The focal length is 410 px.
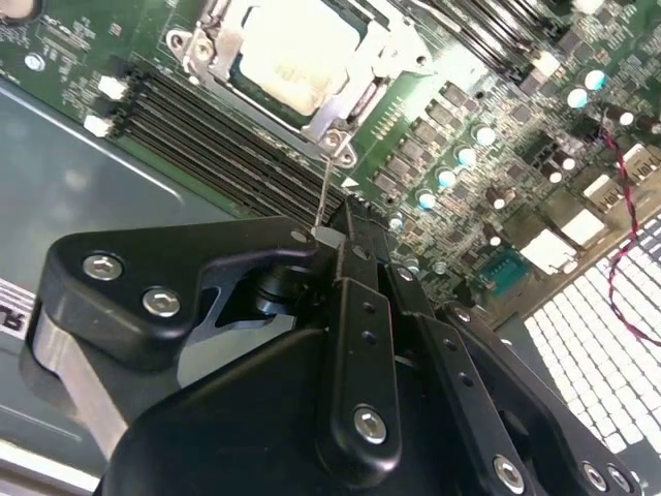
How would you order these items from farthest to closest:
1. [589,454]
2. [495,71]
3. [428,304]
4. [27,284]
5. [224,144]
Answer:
[27,284], [224,144], [495,71], [428,304], [589,454]

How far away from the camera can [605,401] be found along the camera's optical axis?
0.154 metres

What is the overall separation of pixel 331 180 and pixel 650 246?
14.5 centimetres

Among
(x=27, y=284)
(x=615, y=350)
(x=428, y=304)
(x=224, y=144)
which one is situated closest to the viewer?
(x=428, y=304)

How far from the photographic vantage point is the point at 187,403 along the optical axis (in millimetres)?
60

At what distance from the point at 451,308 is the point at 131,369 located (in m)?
0.085

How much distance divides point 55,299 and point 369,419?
5.4cm

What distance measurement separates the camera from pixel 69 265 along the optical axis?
0.067 m

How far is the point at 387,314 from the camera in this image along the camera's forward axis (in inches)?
3.68

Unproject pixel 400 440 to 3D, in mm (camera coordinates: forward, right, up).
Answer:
(63, 11, -30)

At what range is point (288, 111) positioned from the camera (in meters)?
0.191

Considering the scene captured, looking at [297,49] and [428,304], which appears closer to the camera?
[428,304]

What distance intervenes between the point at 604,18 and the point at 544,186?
0.076 m

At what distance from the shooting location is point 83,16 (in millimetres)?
178

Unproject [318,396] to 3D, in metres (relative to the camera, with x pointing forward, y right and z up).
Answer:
(0.070, -0.002, -0.026)

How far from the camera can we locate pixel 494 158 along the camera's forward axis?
20.3 cm

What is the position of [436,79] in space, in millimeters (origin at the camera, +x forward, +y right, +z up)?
(185, 49, 76)

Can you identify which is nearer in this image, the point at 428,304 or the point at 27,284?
the point at 428,304

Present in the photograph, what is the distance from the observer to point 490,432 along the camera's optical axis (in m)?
0.071

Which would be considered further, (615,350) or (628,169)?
(628,169)

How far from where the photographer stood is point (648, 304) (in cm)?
15.9

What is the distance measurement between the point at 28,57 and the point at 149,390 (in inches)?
7.71

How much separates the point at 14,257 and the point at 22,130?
104mm
